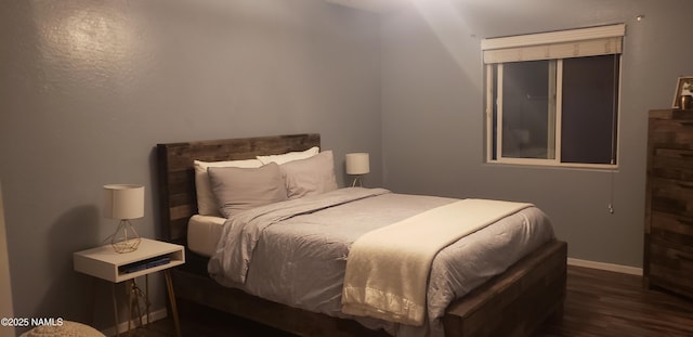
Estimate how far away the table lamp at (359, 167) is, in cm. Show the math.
Edges: (357, 152), (357, 186)
Actual span ≈ 31.1 cm
Span in pixels = 186 - 152 = 34 px
Focal length ≈ 560 px
Distance = focal length × actual span / span in pixels = 560 × 31.1 / 34 = 512.2 cm
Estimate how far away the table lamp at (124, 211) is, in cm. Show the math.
Edges: (123, 184), (123, 253)
Actual span ≈ 37.7 cm
Span in pixels = 253 - 184 = 69 px
Distance = focal length × actual span / span in pixels = 560 × 37.7 / 69 = 306.0 cm
